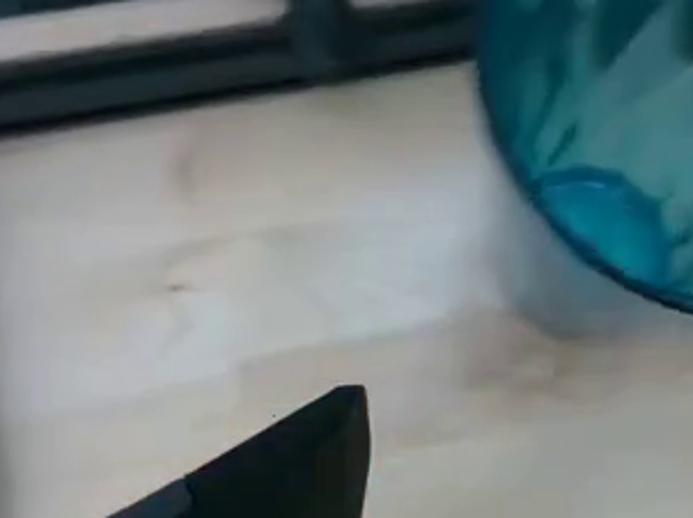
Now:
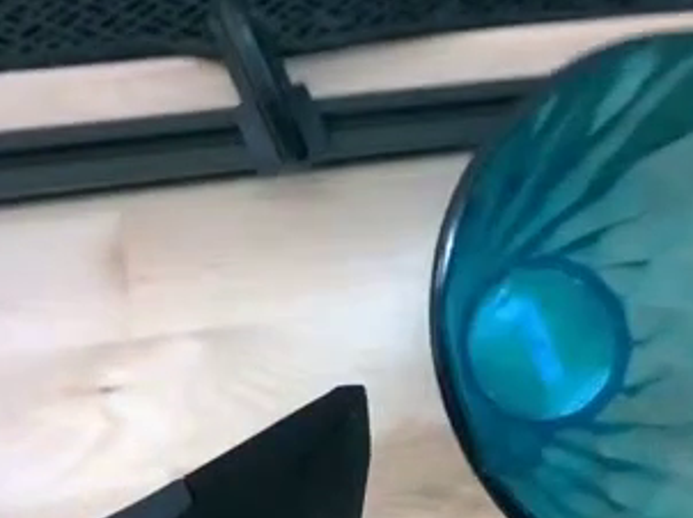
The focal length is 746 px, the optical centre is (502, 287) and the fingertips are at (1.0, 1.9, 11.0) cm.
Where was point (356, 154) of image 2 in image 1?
[400, 58]
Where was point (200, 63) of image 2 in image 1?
out of view
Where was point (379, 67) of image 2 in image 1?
out of view
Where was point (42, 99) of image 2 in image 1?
[113, 25]
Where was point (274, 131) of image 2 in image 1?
[322, 40]
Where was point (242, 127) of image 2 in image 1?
[292, 38]
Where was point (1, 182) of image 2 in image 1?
[80, 97]
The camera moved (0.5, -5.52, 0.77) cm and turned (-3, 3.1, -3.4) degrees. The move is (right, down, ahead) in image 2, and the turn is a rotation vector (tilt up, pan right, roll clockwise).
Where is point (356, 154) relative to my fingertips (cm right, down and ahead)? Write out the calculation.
In image 1: (400, 58)
Lens distortion: small
Without the rotation = (400, 58) rotated by (3, -3.1, 3.4) degrees = (372, 5)
Parallax in y = 5 − 154 = -149 px
Pixels from centre = 5 − 287 = -282 px
Depth = (focal length × move down − pixels from centre × move ahead) / parallax = (746 × (-5.52) − (-282) × 0.77) / (-149) = (-4117.92 − (-217.14)) / (-149) = -3900.78 / (-149) = 26.2 cm
Right of the camera = (x − centre x) × depth / focal length = (356 − 502) × 26.2 / 746 = -5.1 cm
Down from the camera = (y − centre y) × depth / focal length = (154 − 287) × 26.2 / 746 = -4.7 cm
From the fingertips = (right, down, depth) − fingertips = (-5.1, -4.7, 26.2) − (1.0, 1.9, 11.0) = (-6.1, -6.6, 15.2) cm
Between the fingers? no
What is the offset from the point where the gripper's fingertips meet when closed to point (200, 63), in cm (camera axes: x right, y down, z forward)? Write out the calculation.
In image 1: out of view, so can't triangulate
Depth by eye ≈ 26.1 cm
Right of the camera = (x − centre x) × depth / focal length = (200 − 502) × 26.1 / 746 = -10.6 cm
Down from the camera = (y − centre y) × depth / focal length = (63 − 287) × 26.1 / 746 = -7.8 cm
From the fingertips = (right, down, depth) − fingertips = (-10.6, -7.8, 26.1) − (1.0, 1.9, 11.0) = (-11.6, -9.7, 15.1) cm
Between the fingers? no
